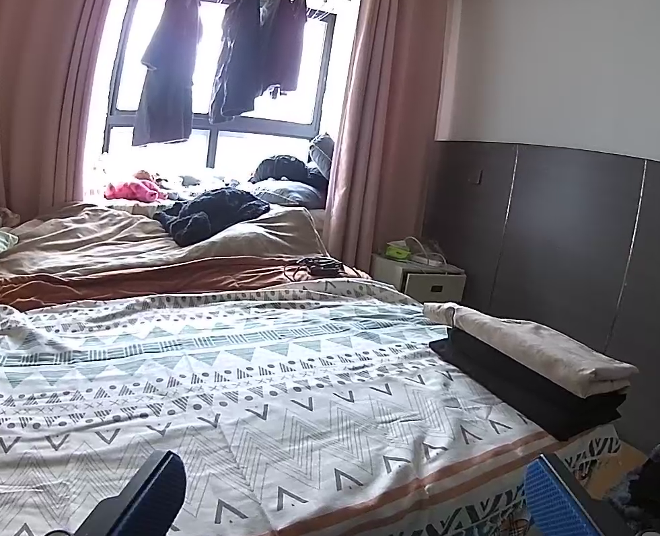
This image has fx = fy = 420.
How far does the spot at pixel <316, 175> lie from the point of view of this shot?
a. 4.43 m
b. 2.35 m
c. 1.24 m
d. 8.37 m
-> b
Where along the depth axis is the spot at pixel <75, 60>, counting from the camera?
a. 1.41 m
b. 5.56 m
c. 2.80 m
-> a
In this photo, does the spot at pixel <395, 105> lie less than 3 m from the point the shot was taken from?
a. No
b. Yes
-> b
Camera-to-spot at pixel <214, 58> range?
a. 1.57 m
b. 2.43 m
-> b
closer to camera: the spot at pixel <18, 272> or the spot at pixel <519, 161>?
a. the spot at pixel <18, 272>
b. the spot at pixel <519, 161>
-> a
